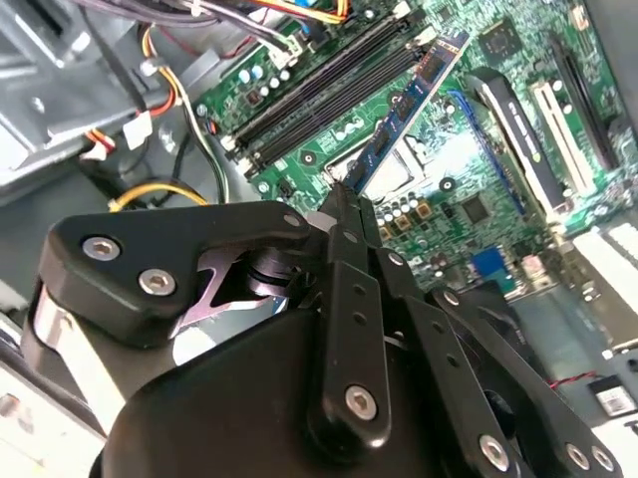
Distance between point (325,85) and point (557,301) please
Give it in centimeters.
21.8 centimetres
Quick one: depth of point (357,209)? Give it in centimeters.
15.5 centimetres
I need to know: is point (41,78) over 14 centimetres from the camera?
yes
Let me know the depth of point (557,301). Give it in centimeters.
27.1 centimetres
